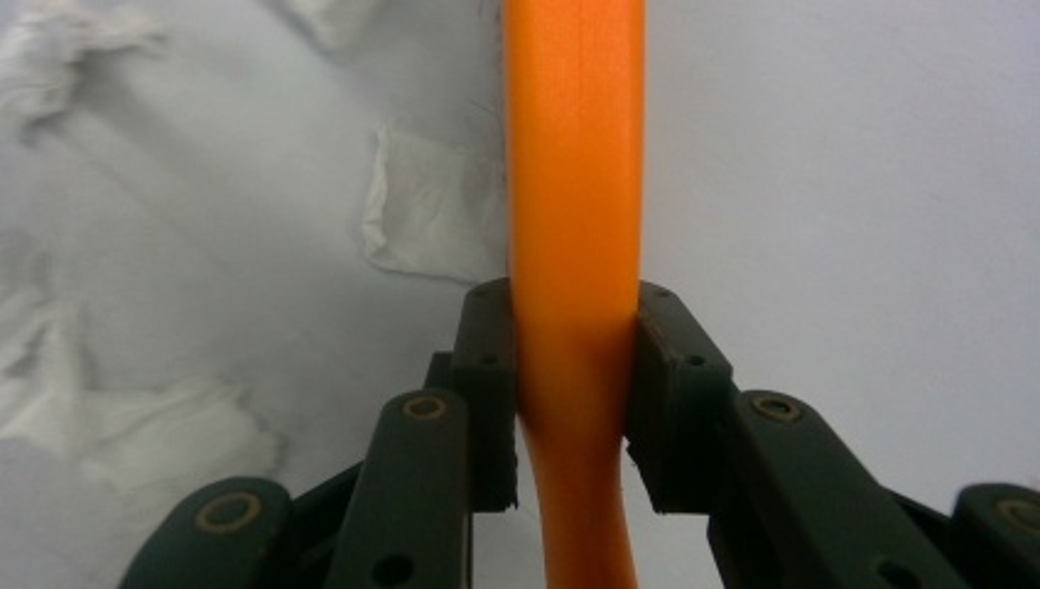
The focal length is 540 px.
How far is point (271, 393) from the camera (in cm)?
15.1
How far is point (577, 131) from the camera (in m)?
0.083
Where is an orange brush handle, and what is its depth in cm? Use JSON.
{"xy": [572, 38], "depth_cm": 8.0}
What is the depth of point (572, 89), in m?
0.081
